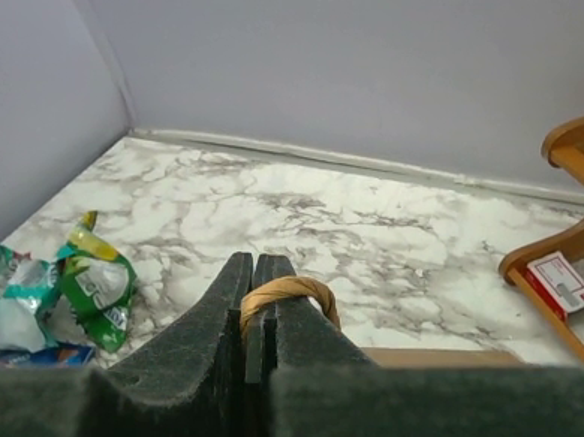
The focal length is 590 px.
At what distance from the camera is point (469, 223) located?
2.261 feet

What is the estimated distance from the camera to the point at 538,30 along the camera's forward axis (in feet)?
1.96

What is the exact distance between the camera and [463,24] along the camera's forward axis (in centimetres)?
63.1

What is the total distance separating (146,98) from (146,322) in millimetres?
460

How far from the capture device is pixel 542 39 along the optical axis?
0.60m

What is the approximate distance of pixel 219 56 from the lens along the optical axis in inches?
33.19

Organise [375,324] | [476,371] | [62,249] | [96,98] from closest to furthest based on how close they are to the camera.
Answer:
1. [476,371]
2. [375,324]
3. [62,249]
4. [96,98]

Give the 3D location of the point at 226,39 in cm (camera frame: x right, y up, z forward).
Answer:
(-9.1, 25.0, 81.3)

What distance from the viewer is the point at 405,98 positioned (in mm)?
732

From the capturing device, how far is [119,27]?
2.983ft

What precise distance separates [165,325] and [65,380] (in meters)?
0.65

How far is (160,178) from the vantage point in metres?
0.90

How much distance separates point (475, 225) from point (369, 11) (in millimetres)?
278

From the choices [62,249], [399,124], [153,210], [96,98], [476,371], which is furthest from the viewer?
[96,98]

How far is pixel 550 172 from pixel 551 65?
140 mm

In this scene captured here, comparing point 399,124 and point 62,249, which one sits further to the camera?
point 399,124

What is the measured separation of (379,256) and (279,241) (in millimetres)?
129

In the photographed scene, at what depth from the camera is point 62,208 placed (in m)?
0.89

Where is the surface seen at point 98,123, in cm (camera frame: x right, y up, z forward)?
(-33.1, 16.3, 99.6)

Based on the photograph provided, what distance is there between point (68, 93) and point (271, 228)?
43.7 cm

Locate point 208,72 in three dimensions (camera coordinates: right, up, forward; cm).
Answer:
(-12.5, 21.9, 87.5)

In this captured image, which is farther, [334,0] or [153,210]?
[153,210]

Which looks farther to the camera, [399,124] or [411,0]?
[399,124]
